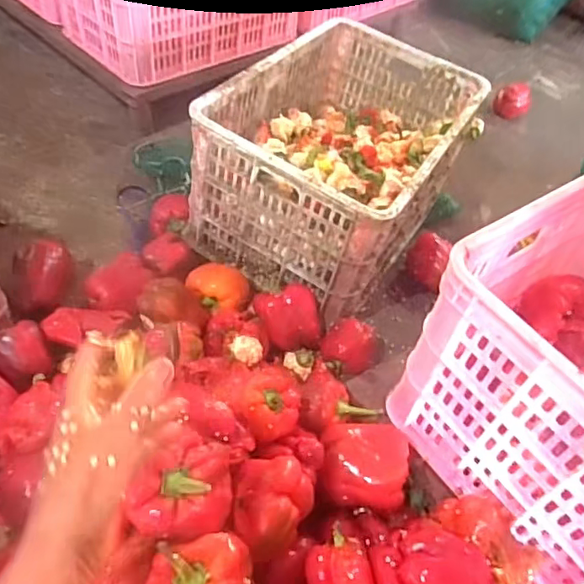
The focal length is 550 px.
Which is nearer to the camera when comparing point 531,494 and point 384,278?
point 531,494

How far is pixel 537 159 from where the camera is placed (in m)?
1.36

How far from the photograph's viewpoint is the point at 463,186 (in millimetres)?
1274

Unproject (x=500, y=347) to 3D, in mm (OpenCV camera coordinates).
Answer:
(198, 52, 523)

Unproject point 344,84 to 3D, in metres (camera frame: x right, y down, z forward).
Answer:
(0.115, -0.455, 1.203)

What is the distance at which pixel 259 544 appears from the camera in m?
0.54

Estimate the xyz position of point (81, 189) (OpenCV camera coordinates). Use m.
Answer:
(-0.441, -0.214, 1.150)

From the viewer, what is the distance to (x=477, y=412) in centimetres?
59.5

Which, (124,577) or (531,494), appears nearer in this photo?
(124,577)

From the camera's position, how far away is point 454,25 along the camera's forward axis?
1.79m

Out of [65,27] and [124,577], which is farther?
[65,27]

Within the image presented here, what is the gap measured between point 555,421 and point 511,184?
0.91m

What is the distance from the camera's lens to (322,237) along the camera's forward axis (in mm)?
831

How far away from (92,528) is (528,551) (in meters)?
0.49

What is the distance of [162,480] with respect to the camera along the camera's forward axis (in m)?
0.52

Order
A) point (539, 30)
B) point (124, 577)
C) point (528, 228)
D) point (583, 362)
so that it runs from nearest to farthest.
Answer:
point (124, 577) < point (528, 228) < point (583, 362) < point (539, 30)

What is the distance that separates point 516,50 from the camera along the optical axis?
5.768 ft

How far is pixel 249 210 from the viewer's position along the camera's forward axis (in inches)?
34.60

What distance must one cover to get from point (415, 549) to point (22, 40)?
1.66 m

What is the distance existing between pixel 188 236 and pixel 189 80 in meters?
0.48

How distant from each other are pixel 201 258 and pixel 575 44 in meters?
1.54

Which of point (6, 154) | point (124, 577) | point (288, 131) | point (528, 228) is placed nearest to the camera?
point (124, 577)

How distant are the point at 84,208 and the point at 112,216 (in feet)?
0.22
